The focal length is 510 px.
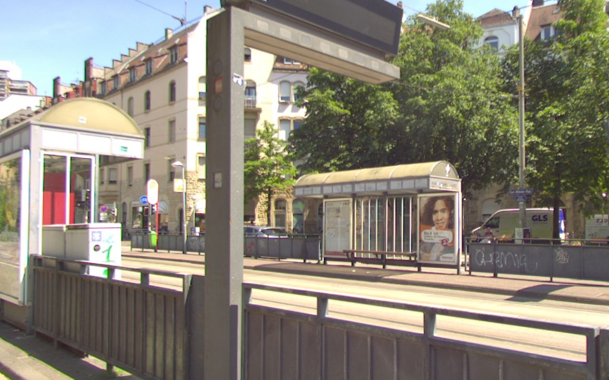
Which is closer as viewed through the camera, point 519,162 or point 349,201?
point 349,201

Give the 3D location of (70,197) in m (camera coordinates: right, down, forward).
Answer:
(-3.07, 0.11, 7.27)

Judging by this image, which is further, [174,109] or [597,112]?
[174,109]

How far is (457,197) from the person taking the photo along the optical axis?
1295 centimetres

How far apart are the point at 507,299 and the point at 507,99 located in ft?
48.0

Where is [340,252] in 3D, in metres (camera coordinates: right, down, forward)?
(1.16, 1.94, 16.15)

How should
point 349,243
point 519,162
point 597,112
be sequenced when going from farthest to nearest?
point 519,162 → point 597,112 → point 349,243

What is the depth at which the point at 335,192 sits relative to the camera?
14.7 metres

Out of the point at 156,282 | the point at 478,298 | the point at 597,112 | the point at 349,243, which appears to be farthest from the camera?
the point at 597,112

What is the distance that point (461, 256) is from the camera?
12.9m

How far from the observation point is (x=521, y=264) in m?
11.6

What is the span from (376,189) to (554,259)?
15.7 feet

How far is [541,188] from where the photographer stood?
23.5 m

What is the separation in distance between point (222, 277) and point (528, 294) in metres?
8.65

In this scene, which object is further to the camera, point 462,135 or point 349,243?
point 462,135

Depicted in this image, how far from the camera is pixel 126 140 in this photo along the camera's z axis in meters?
7.50

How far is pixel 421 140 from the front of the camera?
76.2 ft

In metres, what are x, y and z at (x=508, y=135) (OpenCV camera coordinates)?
(9.43, -2.44, 22.71)

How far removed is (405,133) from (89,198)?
23.8 metres

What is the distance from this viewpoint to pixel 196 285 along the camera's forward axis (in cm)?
1308

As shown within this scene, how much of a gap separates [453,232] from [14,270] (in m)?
9.66

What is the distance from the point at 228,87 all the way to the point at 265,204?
142ft

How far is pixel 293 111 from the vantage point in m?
46.8
